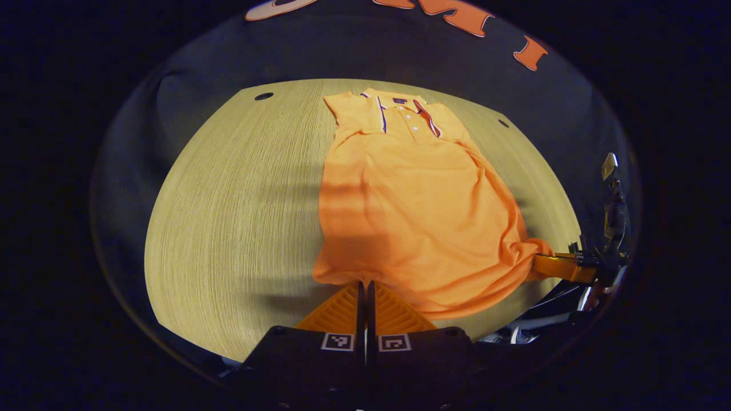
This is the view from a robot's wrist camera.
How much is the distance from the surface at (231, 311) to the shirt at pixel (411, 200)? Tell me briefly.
Straight line: 10.6 inches.
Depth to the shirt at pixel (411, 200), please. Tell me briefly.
Its depth is about 8.9 inches.
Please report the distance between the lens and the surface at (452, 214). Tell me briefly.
The camera is 8.8 inches from the surface at (452, 214).
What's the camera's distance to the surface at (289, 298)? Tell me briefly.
6.0 inches or so.
